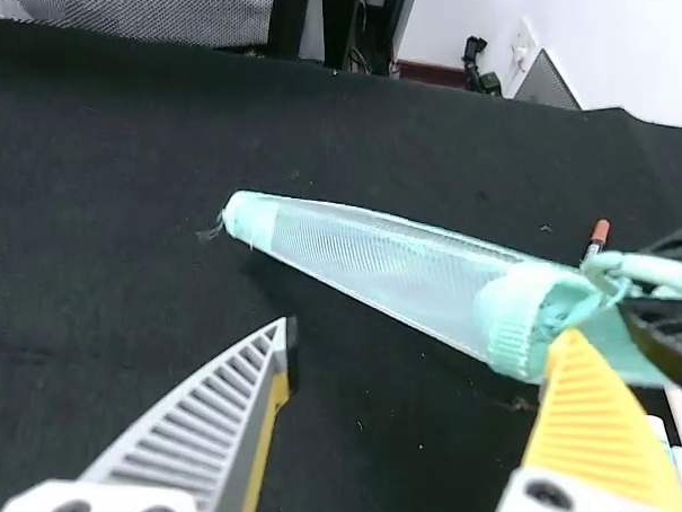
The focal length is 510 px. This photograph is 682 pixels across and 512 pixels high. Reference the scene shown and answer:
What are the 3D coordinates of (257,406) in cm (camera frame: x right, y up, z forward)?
(-1.6, -2.8, 9.7)

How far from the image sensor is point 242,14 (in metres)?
0.634

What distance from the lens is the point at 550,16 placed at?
140.0 centimetres

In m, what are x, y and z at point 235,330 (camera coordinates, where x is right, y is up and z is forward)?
(-0.057, -0.040, 0.272)

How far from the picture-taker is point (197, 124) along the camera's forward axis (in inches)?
14.52

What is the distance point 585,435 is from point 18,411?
0.778ft

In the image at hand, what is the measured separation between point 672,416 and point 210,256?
0.278 m

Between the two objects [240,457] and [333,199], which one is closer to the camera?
[240,457]

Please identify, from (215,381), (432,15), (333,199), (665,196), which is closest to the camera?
(215,381)

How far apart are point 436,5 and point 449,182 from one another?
5.345 ft

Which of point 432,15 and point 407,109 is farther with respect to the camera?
point 432,15

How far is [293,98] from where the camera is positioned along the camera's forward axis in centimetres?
41.1

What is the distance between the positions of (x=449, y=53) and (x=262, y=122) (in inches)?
67.61

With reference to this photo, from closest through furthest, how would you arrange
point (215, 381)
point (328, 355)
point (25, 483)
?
point (215, 381), point (25, 483), point (328, 355)

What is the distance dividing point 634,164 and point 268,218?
350 millimetres

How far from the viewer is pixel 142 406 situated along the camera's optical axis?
24.1 cm

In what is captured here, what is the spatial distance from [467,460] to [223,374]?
0.633 feet

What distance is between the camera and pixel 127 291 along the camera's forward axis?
0.274 meters

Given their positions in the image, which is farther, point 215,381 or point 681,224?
point 681,224

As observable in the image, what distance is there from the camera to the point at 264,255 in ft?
1.004

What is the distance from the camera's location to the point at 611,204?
1.332 feet

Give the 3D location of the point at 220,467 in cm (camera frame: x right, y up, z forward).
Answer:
(-1.9, -3.3, 8.0)

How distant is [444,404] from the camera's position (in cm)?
27.4
